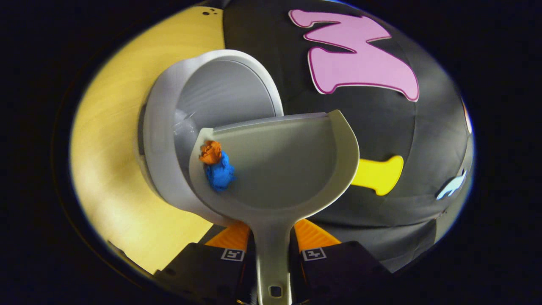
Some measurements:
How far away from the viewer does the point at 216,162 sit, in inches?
6.3 inches
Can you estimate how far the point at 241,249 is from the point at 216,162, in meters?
0.119 meters
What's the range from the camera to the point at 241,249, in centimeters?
7.1 centimeters
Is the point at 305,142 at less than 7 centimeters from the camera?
no
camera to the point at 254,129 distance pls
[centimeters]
18.3 centimeters
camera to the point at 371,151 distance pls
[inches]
11.5 inches
